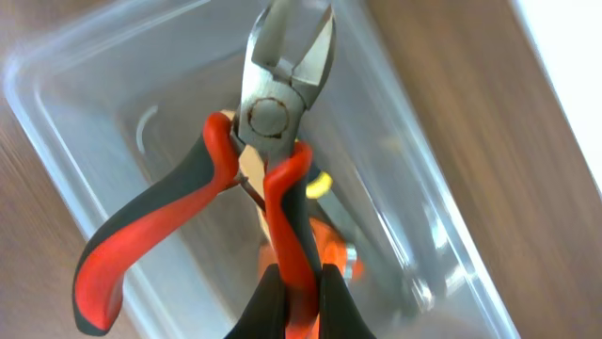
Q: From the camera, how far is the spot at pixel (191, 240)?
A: approximately 9.8 inches
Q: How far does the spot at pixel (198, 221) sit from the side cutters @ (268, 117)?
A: approximately 7.7 inches
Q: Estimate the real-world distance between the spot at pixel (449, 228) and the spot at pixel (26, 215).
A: approximately 14.1 inches
